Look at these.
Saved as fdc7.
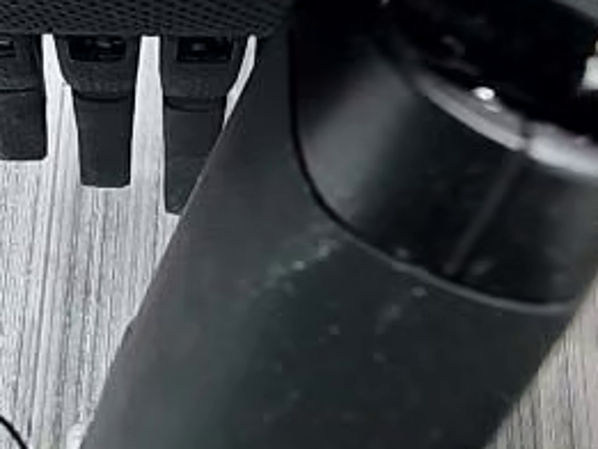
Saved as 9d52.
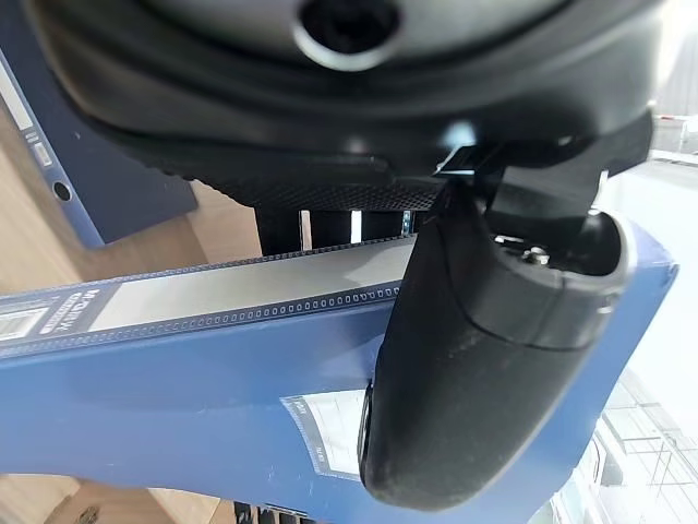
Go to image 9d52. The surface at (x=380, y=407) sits 8.5 cm from the camera.
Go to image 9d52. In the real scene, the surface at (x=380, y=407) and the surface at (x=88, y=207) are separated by 53.8 cm, point to point.
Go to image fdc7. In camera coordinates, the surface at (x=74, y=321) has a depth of 60.8 cm.
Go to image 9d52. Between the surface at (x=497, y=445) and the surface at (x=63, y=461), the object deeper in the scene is the surface at (x=63, y=461).
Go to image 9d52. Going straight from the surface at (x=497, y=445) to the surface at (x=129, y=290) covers 12.3 cm.
